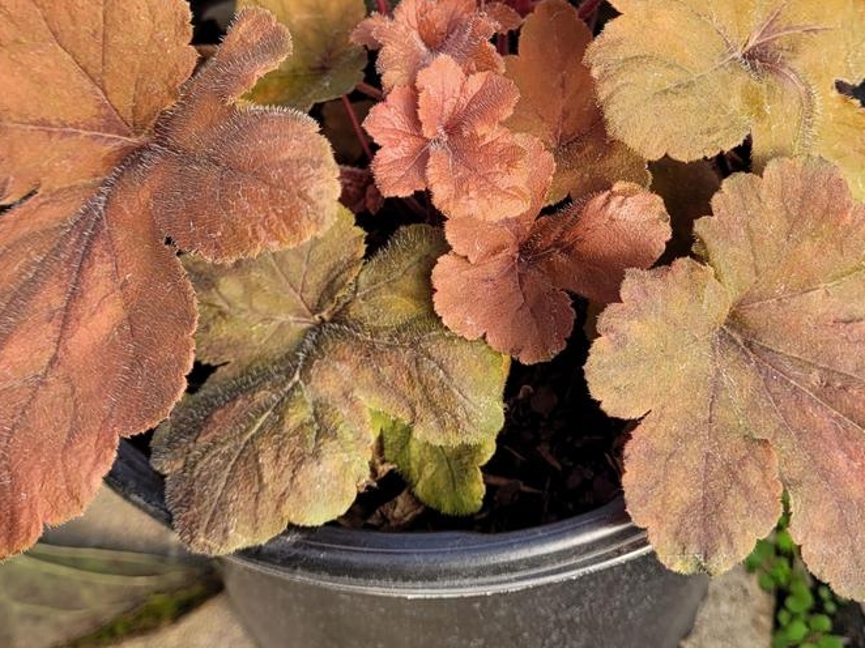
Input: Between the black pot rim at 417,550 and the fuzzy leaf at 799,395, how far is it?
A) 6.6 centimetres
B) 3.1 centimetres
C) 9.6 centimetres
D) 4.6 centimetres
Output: C) 9.6 centimetres
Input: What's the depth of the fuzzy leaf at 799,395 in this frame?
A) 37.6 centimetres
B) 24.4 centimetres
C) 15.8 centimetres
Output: A) 37.6 centimetres
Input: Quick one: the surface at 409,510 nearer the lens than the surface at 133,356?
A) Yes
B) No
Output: B) No
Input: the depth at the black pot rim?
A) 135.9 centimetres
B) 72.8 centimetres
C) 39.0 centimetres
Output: C) 39.0 centimetres
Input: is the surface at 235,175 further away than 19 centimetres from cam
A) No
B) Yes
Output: B) Yes
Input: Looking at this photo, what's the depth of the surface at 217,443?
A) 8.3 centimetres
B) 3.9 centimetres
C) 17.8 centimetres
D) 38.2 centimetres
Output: D) 38.2 centimetres
